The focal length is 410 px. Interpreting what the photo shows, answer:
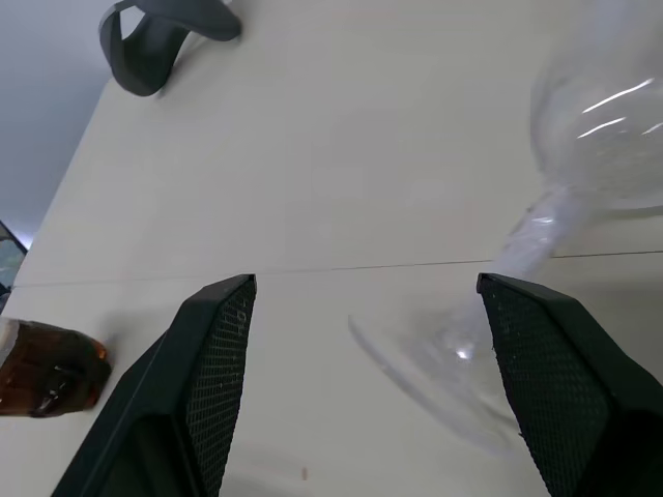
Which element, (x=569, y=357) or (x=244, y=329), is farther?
(x=244, y=329)

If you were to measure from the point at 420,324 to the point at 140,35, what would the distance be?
1.574ft

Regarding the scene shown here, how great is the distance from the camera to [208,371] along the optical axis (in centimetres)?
6.6

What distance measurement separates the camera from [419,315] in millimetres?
193

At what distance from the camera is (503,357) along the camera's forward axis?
3.54 inches

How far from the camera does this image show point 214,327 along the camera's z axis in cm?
7.1

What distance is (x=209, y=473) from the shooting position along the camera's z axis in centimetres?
6.6

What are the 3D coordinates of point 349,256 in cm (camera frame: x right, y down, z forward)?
(1.3, 0.4, 23.8)

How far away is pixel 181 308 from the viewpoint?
7.6 centimetres

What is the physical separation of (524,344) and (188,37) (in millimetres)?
579

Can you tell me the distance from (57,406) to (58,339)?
0.050 metres

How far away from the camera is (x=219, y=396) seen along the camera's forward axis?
0.071 metres

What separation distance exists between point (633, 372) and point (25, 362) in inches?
13.76

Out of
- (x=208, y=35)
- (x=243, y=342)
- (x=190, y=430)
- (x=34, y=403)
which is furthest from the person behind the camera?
(x=208, y=35)

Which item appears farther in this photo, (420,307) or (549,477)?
(420,307)

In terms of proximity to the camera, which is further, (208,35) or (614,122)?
(208,35)

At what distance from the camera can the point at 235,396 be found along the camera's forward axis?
0.269 ft

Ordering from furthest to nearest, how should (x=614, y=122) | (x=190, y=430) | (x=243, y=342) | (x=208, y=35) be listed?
(x=208, y=35) > (x=614, y=122) > (x=243, y=342) > (x=190, y=430)

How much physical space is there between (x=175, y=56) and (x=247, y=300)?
1.678 feet

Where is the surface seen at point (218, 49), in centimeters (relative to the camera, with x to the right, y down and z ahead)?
(-12.4, -22.9, 46.1)

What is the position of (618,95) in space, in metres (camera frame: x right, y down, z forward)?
(0.132, -0.069, 0.182)

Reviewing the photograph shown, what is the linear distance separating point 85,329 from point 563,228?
1.341ft

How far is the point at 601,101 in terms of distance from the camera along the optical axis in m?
0.185
